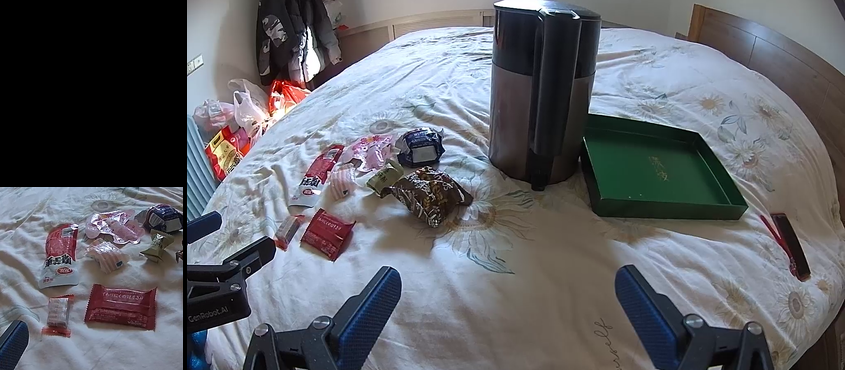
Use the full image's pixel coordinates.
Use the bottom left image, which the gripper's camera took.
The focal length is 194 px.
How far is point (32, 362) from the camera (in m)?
0.19
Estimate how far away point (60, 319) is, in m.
0.23
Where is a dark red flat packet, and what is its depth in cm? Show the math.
Location: (121, 308)
Edges: (87, 304), (155, 309)
Apparent size = √((155 − 87)² + (309 − 304)²) = 68 px
Actual size ≈ 8.7 cm
Distance from the camera = focal length × actual size ÷ apparent size = 194 × 8.7 ÷ 68 = 24.8 cm
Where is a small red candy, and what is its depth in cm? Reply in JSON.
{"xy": [56, 316], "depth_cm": 23.0}
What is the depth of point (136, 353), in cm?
18.9
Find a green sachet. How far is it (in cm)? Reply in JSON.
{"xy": [157, 245], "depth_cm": 27.2}
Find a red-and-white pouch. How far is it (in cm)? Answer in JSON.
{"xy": [60, 255], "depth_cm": 30.7}
